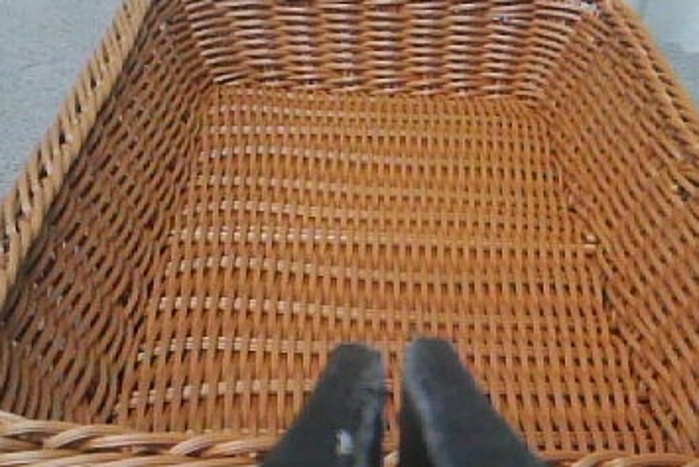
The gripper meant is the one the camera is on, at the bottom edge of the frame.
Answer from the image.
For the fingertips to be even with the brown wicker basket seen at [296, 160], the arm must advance 310mm.
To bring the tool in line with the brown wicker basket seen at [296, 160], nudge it left.
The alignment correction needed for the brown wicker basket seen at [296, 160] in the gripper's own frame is 38mm left and 70mm down.
